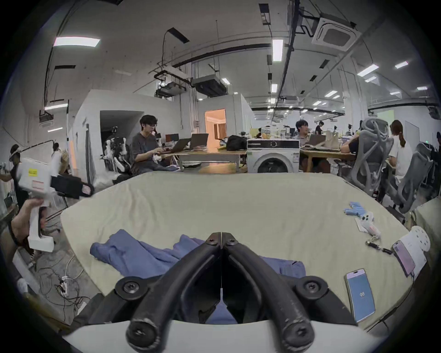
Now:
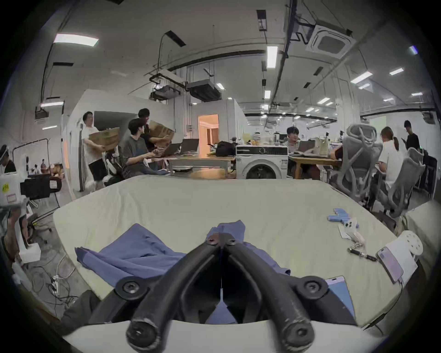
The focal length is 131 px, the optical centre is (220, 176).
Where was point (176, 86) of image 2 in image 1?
[182, 82]
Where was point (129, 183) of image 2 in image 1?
[138, 180]
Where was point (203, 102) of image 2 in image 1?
[210, 97]
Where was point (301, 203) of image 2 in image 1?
[316, 197]
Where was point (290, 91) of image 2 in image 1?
[296, 85]
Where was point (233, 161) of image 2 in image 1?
[244, 155]
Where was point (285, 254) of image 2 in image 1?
[307, 248]
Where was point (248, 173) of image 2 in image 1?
[259, 167]
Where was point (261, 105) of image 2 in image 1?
[268, 99]
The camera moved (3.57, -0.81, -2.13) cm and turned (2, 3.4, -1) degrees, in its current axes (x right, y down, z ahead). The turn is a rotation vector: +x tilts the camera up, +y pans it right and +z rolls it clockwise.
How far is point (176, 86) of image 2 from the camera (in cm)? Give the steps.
In image 1: (182, 82)
Lens distortion: too large to triangulate
Estimated depth ~ 508.9 cm
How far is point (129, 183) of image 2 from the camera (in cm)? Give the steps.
In image 1: (138, 180)
Lens distortion: too large to triangulate
Estimated depth ~ 107.5 cm
